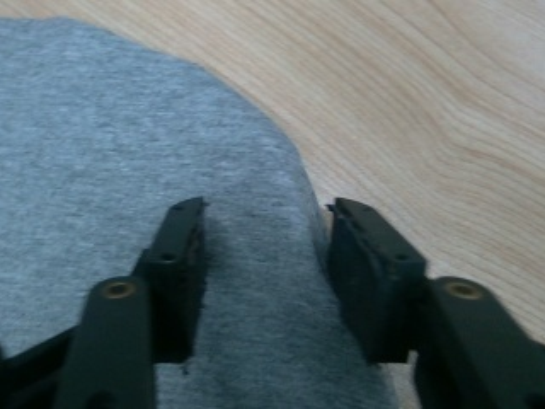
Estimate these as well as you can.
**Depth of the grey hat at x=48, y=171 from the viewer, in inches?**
The camera is 4.2 in from the grey hat at x=48, y=171.

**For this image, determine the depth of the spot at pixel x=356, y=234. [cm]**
Depth: 8.1 cm.

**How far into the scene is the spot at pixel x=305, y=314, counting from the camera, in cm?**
8.9 cm or so.

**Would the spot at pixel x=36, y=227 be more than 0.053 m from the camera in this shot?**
yes

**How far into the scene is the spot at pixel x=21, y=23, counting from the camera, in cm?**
Around 11.4 cm.

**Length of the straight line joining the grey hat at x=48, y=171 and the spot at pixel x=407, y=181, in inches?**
Best guess: 4.4 in.

